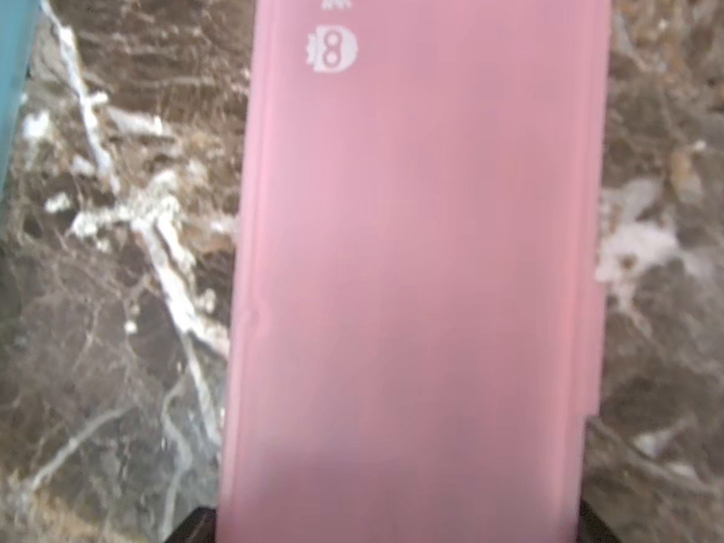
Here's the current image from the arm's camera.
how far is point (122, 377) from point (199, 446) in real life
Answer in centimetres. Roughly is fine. About 3 centimetres
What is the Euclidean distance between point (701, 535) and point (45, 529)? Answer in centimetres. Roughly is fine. About 17 centimetres
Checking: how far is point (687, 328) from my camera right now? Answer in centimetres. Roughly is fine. About 9 centimetres
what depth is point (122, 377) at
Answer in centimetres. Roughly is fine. About 11 centimetres
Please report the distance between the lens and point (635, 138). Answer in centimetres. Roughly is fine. About 10 centimetres
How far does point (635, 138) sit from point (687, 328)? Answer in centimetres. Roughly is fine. About 4 centimetres
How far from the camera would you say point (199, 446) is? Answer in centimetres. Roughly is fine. About 11 centimetres
